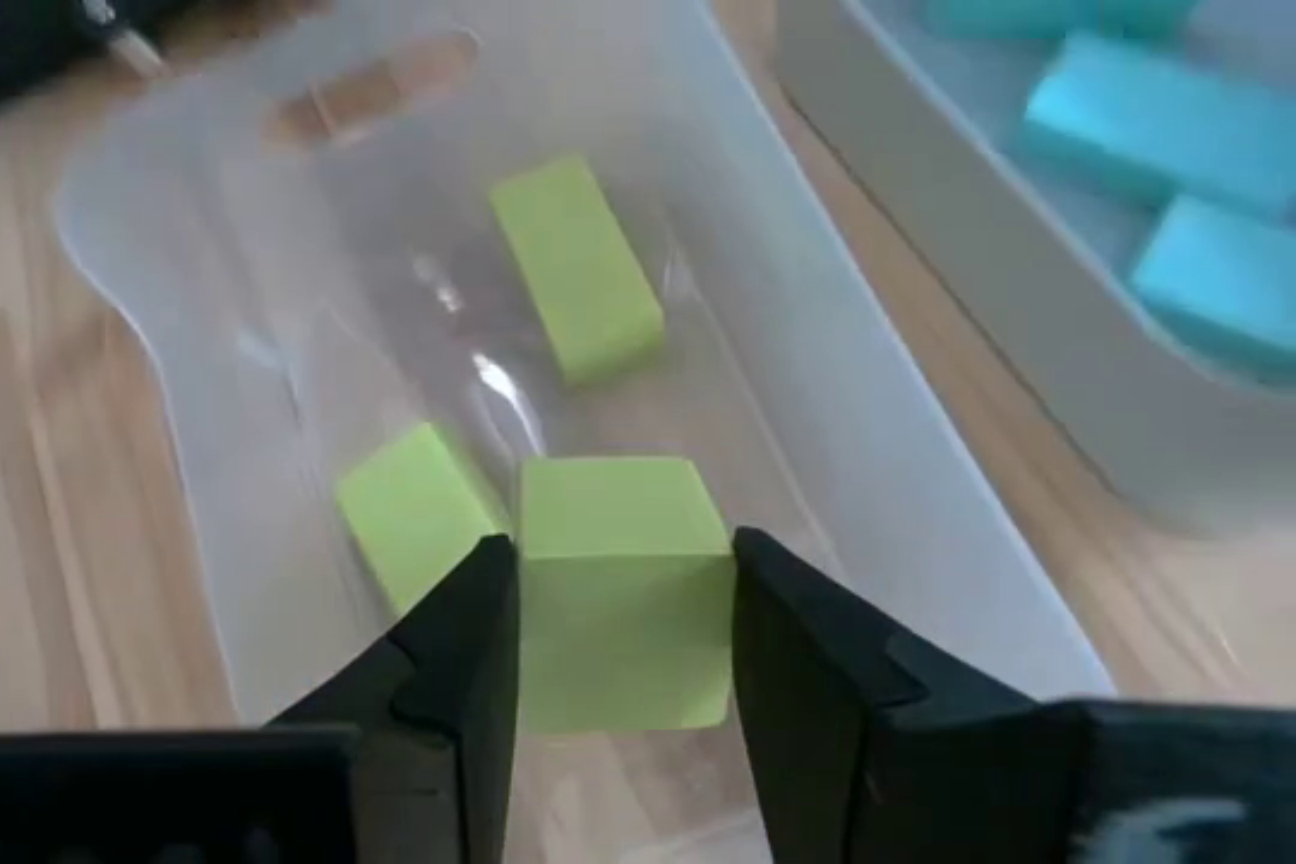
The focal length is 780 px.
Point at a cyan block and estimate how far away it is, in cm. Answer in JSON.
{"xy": [1160, 128], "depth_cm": 18.7}
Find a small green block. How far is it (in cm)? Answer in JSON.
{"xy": [418, 502], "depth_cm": 18.1}
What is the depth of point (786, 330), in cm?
21.1
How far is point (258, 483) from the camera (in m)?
0.231
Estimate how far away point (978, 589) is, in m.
0.184
